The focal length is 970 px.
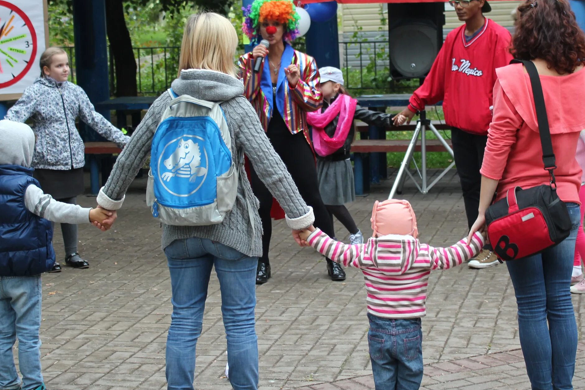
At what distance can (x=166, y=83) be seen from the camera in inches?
700

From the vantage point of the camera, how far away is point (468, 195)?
6817 mm

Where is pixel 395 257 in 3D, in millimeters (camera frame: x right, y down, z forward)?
(420, 252, 3922)

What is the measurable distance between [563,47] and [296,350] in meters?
2.34

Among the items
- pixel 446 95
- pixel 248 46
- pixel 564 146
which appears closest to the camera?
pixel 564 146

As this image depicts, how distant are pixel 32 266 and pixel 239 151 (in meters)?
1.13

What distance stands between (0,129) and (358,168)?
22.7 feet

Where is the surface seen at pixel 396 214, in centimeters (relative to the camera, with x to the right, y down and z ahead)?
(43, 8, 396)

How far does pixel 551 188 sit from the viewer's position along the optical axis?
3.82 m

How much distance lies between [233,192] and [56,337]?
2344mm

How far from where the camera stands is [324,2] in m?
9.90

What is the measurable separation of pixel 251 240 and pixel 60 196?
3748 mm

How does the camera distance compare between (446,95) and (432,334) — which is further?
(446,95)

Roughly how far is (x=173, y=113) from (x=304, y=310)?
2535 millimetres

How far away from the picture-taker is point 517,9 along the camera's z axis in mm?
4211

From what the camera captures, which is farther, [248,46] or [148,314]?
[248,46]

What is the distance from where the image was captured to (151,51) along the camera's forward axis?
17762mm

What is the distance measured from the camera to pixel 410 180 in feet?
39.2

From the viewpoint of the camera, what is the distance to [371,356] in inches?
159

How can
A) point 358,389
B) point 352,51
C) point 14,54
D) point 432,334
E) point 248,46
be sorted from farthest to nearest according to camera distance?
point 352,51, point 14,54, point 248,46, point 432,334, point 358,389

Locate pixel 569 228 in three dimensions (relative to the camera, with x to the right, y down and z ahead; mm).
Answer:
(1095, 133, 3793)

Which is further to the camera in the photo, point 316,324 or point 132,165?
point 316,324

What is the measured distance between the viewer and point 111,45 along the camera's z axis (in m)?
16.1
